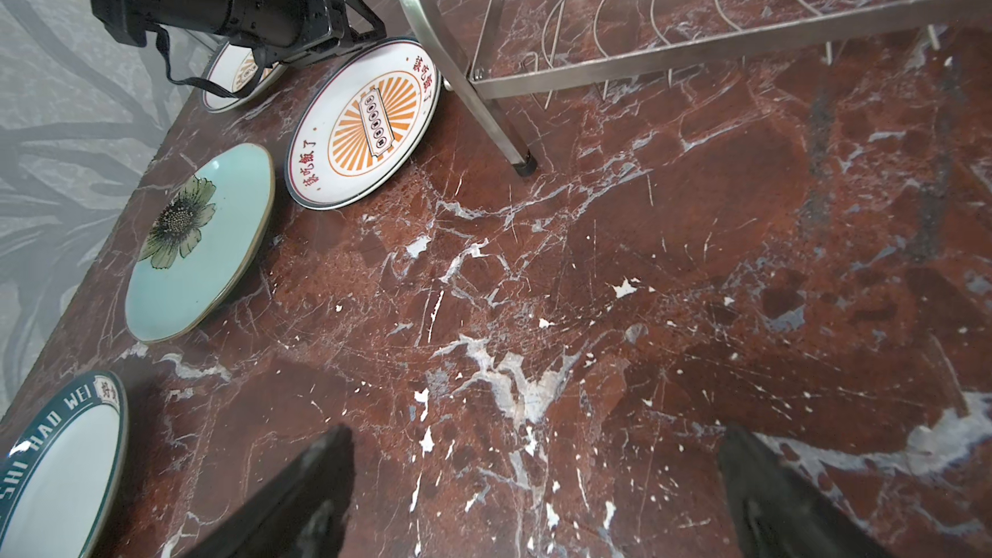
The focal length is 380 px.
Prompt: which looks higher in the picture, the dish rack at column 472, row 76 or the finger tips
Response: The dish rack at column 472, row 76.

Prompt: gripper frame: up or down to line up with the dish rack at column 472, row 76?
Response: Up.

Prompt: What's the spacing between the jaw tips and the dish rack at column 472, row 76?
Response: 17.0 centimeters.

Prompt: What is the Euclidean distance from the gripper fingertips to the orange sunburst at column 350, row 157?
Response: 33.4 centimeters.

